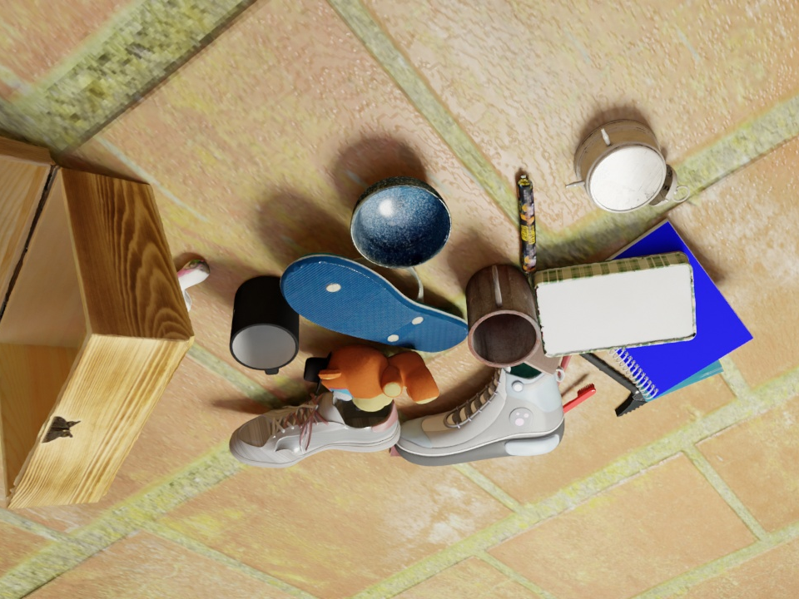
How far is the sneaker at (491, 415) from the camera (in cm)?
111.0
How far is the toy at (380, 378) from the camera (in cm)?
101.0
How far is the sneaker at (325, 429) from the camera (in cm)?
105.5
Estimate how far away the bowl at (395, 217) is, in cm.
87.3
